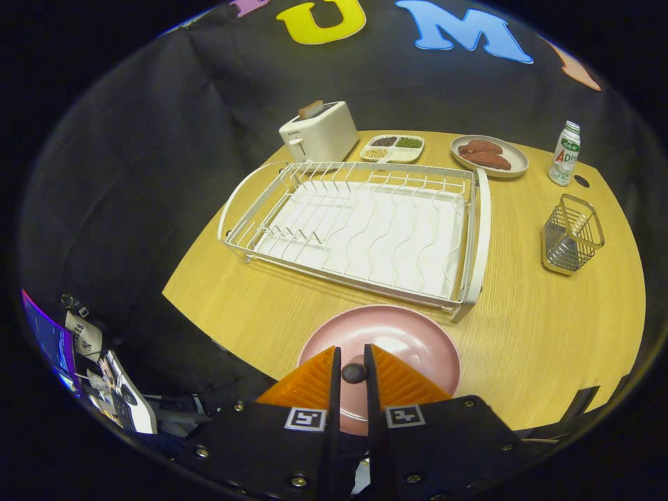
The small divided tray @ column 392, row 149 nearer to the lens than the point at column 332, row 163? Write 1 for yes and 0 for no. 0
